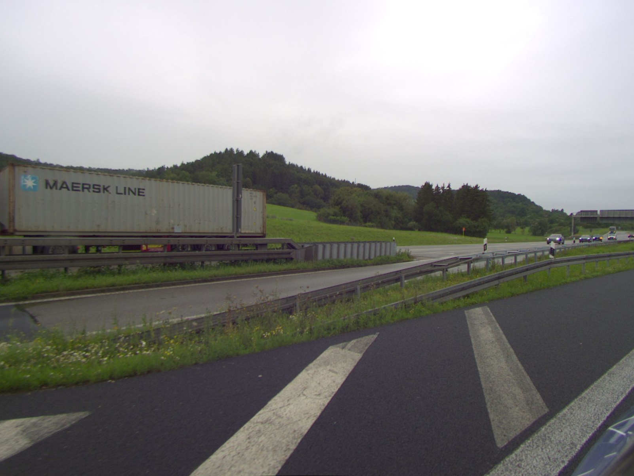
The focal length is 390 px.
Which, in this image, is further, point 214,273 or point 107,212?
point 107,212

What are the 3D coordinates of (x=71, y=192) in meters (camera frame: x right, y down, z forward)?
(-9.90, -1.76, 15.53)

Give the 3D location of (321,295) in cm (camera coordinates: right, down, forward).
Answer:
(8, 111, 797)

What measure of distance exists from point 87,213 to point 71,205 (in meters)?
0.63

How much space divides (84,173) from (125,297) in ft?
31.7

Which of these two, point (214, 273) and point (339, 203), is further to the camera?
point (339, 203)

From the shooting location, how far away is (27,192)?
1443 centimetres

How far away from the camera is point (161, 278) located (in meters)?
10.8

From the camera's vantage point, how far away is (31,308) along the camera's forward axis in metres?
7.34

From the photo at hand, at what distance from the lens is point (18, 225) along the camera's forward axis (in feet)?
48.9

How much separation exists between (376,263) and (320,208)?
179 feet

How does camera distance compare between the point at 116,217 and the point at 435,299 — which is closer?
the point at 435,299

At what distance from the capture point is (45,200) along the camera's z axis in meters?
14.9

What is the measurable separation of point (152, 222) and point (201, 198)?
282cm

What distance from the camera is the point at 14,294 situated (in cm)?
826

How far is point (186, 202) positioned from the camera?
19203 millimetres

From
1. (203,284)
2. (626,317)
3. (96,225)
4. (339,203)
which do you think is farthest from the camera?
(339,203)

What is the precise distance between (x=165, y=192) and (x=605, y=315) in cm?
1699

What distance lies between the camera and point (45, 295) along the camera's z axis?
28.5 ft

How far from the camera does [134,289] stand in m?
9.76

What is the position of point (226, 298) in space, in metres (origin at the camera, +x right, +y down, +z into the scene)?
(-2.04, 1.29, 8.75)

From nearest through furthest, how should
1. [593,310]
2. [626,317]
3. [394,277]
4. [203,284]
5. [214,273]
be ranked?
[626,317], [593,310], [394,277], [203,284], [214,273]

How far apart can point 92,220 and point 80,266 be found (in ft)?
23.4
